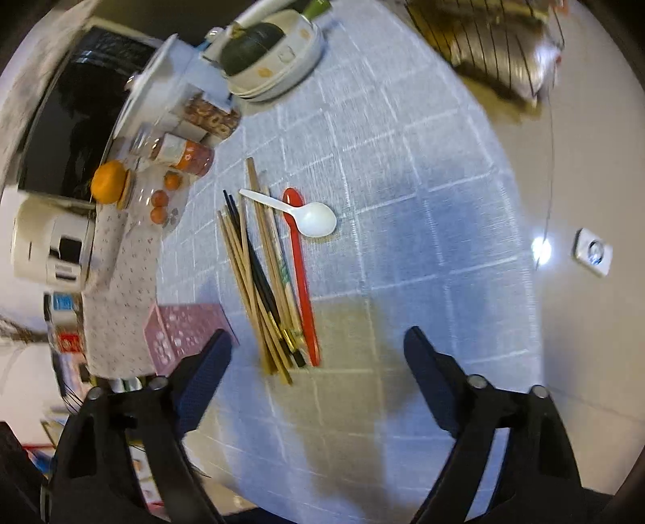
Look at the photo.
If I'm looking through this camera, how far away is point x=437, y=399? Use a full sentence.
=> From the look of it, point x=437, y=399 is 7.4 centimetres from the camera.
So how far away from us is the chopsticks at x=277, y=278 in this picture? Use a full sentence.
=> The z-distance from the camera to the chopsticks at x=277, y=278 is 26.9 centimetres.
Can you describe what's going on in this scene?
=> A table covered with a pale blue checked cloth has a bundle of chopsticks on it, with a white spoon lying across the top and a red spoon beside them. Jars, a pink holder and other kitchen items crowd the left side, while a tiled floor shows on the right. Black gripper parts reach in from the bottom of the view.
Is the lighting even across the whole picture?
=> No, there are soft shadows over the near part of the table and a bright glare spot on the floor at the right.
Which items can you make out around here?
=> I can see a cloth-covered table, chopsticks, a white spoon, a red spoon, a pink holder, jars, an orange fruit, a white appliance and black gripper parts.
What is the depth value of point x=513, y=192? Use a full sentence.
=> The estimated depth of point x=513, y=192 from the camera is 15.0 centimetres.
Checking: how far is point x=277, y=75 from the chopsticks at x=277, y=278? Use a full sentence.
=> The Euclidean distance from point x=277, y=75 to the chopsticks at x=277, y=278 measures 26.5 centimetres.
